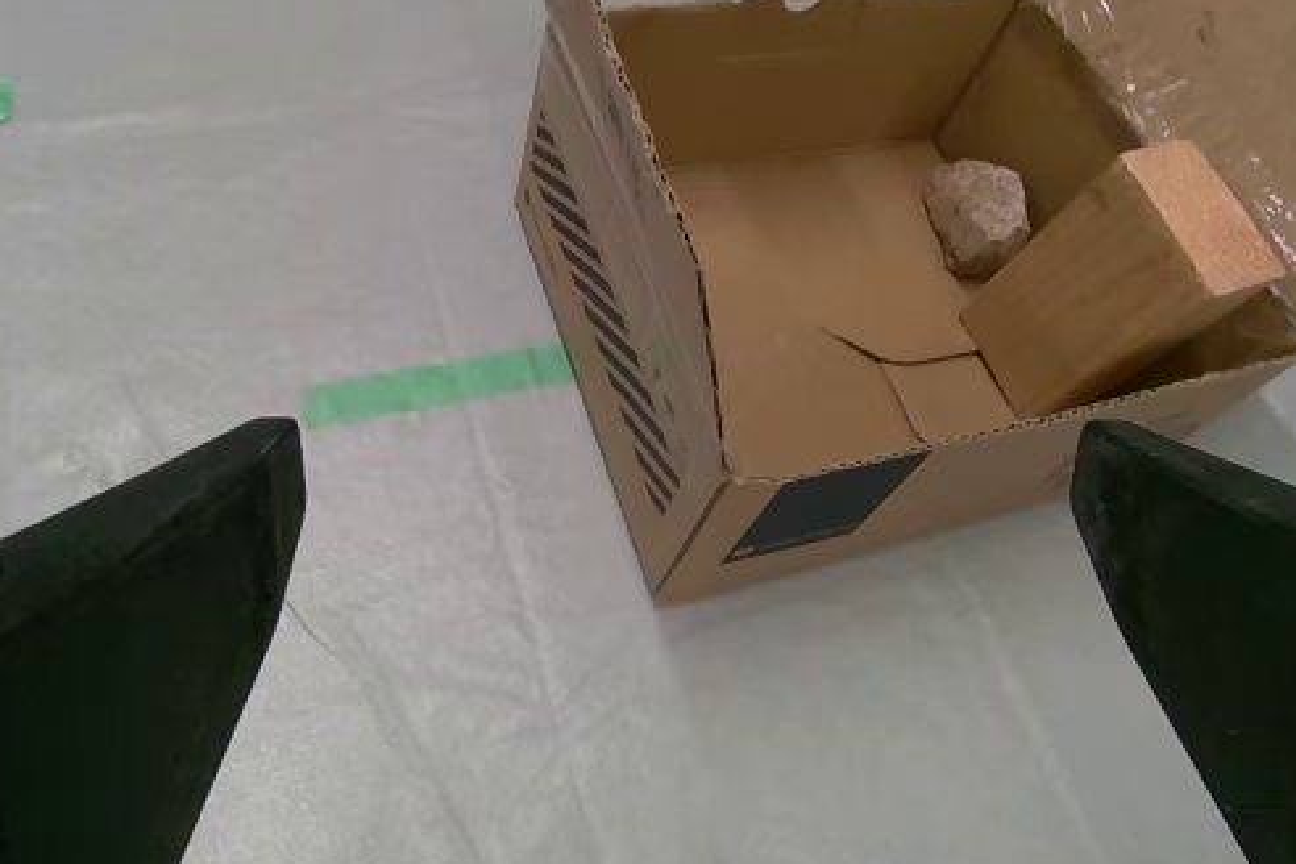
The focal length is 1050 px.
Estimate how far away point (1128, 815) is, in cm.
36.8
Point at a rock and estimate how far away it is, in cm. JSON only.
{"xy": [975, 198], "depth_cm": 48.3}
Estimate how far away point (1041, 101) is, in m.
0.468
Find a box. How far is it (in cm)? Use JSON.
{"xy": [799, 409], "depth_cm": 43.7}
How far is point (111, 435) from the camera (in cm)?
38.7
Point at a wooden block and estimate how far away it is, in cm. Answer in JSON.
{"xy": [1157, 251], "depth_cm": 36.4}
